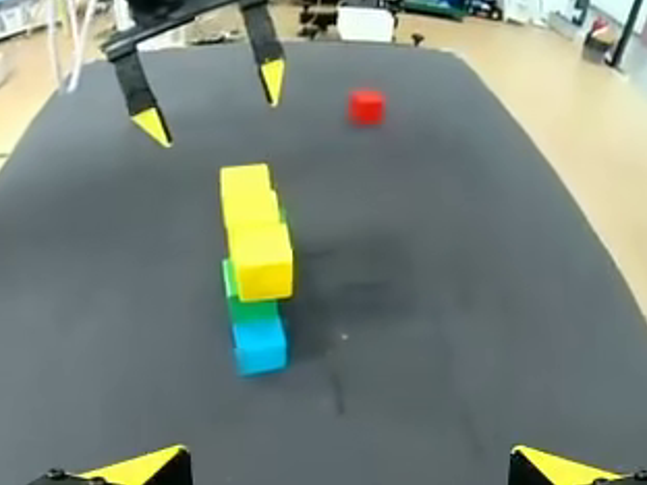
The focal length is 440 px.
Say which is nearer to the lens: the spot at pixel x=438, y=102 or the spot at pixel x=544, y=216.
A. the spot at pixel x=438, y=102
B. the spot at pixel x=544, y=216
B
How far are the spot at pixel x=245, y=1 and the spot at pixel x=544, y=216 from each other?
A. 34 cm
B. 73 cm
A
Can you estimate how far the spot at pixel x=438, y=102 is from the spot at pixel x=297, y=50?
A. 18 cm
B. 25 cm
B
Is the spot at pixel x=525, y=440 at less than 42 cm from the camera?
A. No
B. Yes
B
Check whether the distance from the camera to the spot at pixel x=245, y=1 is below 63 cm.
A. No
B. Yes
B
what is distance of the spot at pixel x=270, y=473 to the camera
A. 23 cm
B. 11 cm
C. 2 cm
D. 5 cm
A
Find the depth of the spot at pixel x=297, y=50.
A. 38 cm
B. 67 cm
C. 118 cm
B
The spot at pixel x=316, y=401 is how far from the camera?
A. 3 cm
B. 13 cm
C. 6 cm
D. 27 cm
D
